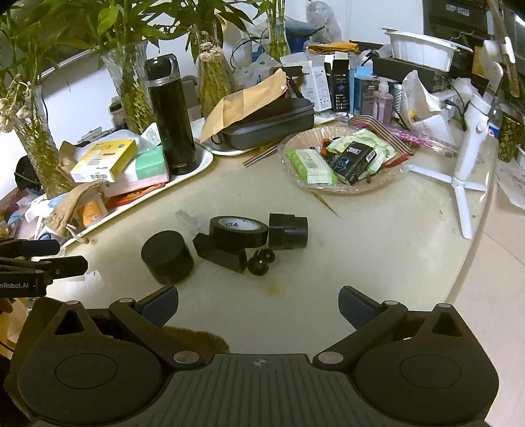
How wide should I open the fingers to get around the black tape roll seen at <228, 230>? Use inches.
Close to 2.7 inches.

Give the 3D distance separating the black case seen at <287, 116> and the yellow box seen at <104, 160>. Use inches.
It comes to 14.4 inches.

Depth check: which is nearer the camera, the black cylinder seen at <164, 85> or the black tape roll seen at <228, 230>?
The black tape roll is closest.

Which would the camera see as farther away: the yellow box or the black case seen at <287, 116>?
That would be the black case.

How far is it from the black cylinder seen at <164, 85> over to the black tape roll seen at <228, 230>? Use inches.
Roughly 11.4 inches in a straight line.

